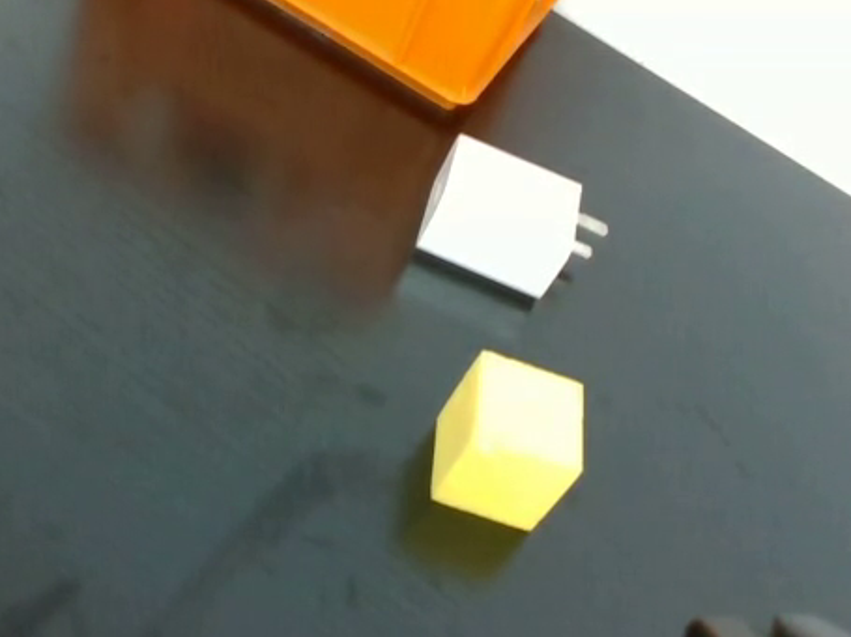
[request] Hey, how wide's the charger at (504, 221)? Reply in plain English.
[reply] Around 4.8 centimeters, I'd say.
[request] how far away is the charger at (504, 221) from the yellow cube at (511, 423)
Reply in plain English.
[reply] Best guess: 10.8 centimeters.
